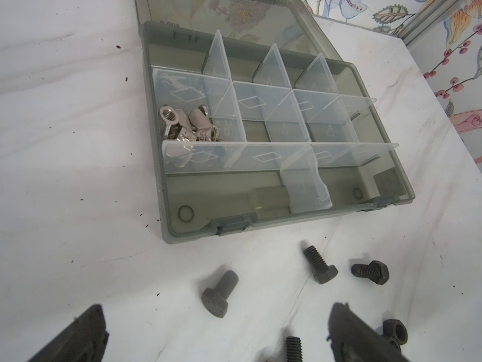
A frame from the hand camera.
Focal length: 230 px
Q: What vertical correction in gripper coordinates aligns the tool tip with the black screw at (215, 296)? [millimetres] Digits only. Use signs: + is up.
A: -66
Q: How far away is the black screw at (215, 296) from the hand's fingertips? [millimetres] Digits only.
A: 92
